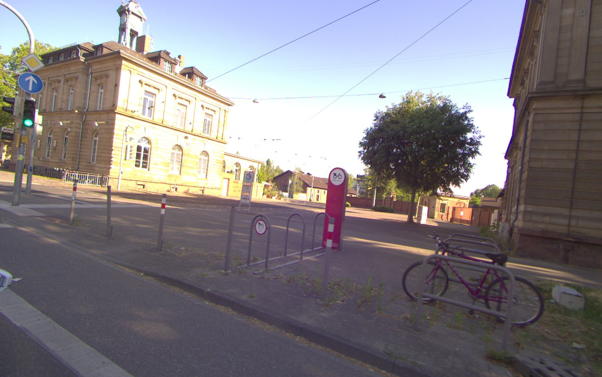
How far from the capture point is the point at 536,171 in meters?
10.4

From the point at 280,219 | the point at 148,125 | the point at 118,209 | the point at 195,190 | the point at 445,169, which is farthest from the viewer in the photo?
the point at 195,190

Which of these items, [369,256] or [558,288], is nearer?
[558,288]

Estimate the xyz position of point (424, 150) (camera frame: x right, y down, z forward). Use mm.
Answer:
(7369, -2709, 18664)

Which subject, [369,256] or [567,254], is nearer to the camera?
[369,256]

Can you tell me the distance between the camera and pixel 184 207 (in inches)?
601

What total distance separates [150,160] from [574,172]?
2863 centimetres

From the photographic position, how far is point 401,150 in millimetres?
21175

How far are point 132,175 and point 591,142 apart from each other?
28.9 m

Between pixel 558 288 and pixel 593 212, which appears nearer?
pixel 558 288

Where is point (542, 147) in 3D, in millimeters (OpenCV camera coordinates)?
(8059, -1601, 10392)

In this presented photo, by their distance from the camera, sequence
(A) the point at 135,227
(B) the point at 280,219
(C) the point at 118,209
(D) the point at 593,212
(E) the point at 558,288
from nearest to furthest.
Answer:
(E) the point at 558,288, (A) the point at 135,227, (D) the point at 593,212, (C) the point at 118,209, (B) the point at 280,219

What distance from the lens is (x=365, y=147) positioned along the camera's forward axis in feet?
74.6

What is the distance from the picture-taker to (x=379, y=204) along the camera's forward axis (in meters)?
58.6

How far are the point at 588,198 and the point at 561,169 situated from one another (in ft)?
3.70

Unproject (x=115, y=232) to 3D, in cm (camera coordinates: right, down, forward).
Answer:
(-452, 83, 746)

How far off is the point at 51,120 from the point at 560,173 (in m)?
38.1

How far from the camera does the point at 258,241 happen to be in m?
8.04

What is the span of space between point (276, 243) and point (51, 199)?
10.5 metres

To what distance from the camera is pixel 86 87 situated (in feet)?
90.1

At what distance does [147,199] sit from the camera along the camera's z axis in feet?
59.7

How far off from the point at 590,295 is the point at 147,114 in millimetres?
30060

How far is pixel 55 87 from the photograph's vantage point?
2952 centimetres
